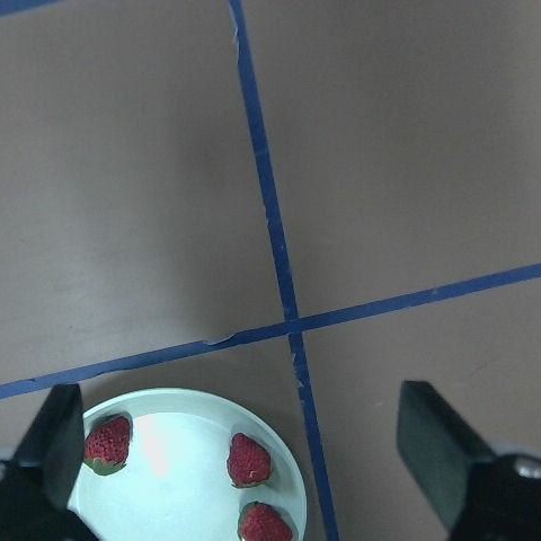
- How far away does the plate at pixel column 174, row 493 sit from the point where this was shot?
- 38.9 cm
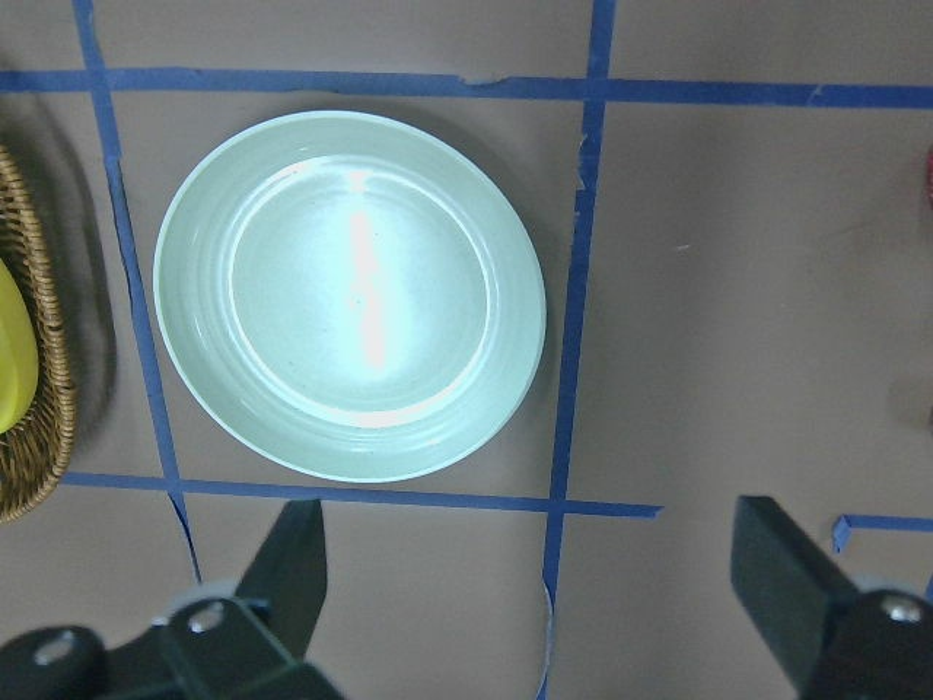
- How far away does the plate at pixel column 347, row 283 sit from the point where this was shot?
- 35.5 cm
